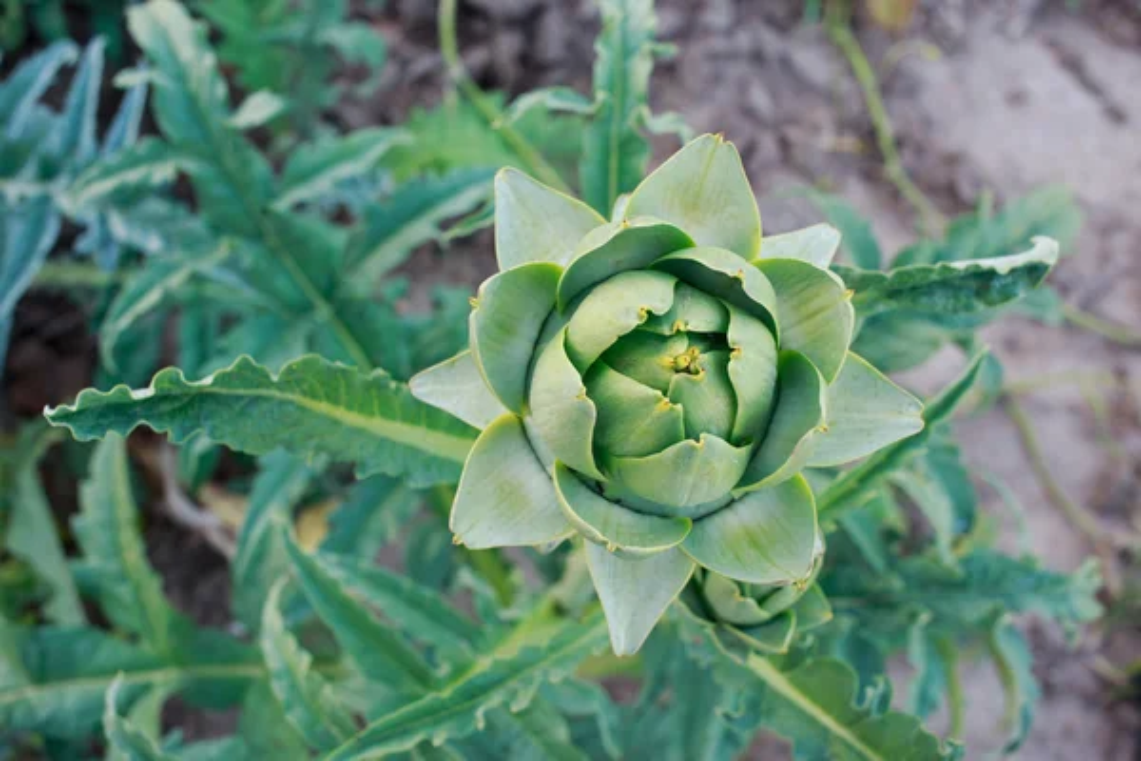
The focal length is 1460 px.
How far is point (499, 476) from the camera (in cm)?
32.8
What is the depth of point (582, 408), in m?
0.31
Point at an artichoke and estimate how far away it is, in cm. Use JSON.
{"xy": [658, 387], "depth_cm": 32.0}
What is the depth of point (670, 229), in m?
0.32
